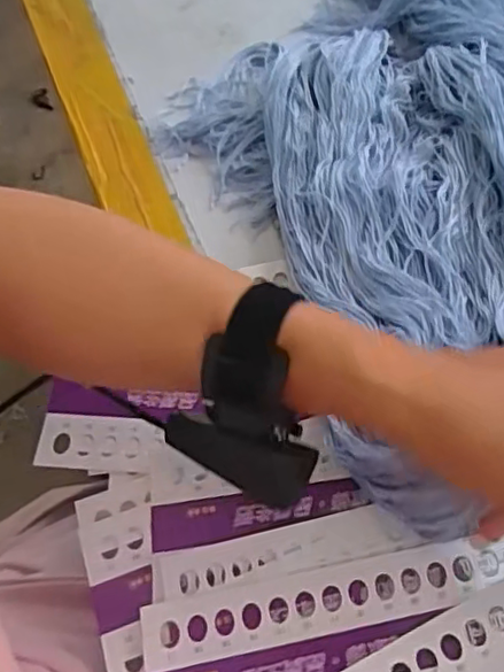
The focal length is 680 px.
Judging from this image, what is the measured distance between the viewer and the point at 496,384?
0.272 meters

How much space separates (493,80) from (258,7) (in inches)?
9.41

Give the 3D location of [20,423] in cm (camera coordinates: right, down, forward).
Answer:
(-37.0, 14.3, 119.5)

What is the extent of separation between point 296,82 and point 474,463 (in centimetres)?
29.9

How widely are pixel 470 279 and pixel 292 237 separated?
11.1cm

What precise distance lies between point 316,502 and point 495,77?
0.903 ft

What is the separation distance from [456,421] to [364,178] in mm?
190

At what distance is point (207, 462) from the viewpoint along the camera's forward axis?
0.334m

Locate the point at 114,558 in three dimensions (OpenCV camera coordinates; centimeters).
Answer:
(-6.8, 11.5, 36.8)

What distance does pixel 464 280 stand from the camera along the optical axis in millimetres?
370

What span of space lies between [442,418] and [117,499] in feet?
0.635

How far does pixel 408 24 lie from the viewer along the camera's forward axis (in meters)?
0.477

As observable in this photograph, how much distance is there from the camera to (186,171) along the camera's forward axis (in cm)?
48.7

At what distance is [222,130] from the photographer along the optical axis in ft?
1.580

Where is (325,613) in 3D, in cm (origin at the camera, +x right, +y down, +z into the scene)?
(3.9, 13.7, 33.4)

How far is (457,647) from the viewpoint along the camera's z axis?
12.39 inches

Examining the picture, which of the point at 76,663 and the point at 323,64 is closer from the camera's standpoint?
the point at 76,663

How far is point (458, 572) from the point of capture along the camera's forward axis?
1.084 ft

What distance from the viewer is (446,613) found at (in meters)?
0.322
